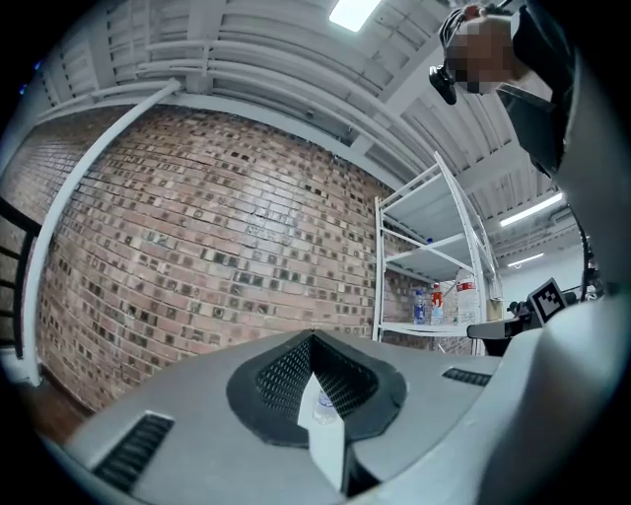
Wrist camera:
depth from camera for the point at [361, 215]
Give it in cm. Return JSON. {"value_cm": 111.7}
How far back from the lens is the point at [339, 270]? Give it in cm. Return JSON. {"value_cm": 89.2}
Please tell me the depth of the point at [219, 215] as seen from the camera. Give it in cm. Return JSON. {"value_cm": 69.0}
